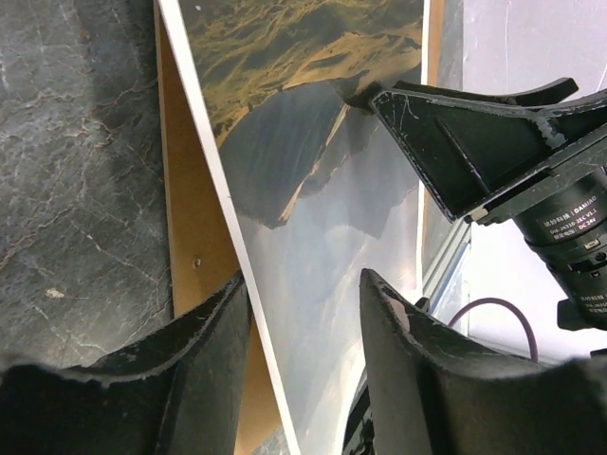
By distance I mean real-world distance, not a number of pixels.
How far is pixel (0, 259) from pixel (298, 423)?
~19.8 cm
Depth estimate for pixel (0, 259), please.
~11.6 cm
Find the distance between pixel (533, 86) and the camera.
~46.2 cm
depth of pixel (298, 423)
~25.5 cm
Estimate depth: pixel (486, 167).
~21.1 cm
From where this photo was taken, how far away is pixel (137, 42)?
~14.0 cm
depth from camera for pixel (58, 338)
~13.3 cm
Give me the depth of pixel (537, 267).
~58.0 cm
